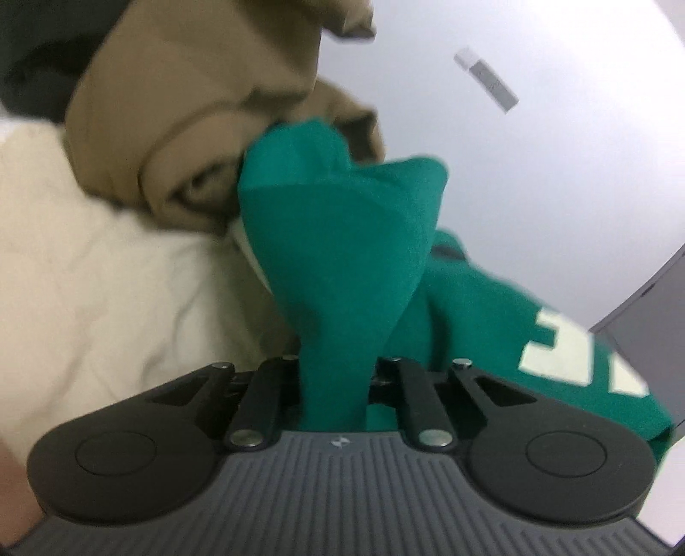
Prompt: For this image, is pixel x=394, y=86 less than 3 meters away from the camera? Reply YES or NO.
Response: YES

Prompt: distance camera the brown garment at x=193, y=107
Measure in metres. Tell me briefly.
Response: About 0.177 meters from the camera.

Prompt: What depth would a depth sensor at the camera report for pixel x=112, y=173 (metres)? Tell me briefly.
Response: 0.143 meters.

